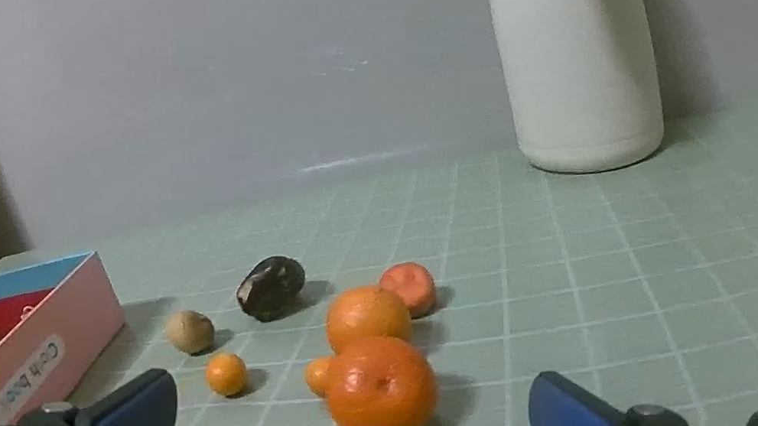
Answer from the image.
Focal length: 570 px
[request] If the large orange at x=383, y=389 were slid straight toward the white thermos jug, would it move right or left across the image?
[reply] Right
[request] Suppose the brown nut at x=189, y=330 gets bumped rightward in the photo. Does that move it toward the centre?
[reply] Yes
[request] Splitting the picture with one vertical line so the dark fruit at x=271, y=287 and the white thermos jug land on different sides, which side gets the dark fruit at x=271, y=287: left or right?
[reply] Left
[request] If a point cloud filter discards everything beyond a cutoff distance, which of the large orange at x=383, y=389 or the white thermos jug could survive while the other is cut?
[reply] The large orange
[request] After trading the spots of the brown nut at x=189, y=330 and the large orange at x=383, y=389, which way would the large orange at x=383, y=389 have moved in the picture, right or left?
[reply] Left
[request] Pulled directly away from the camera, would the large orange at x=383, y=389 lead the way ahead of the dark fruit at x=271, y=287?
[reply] No
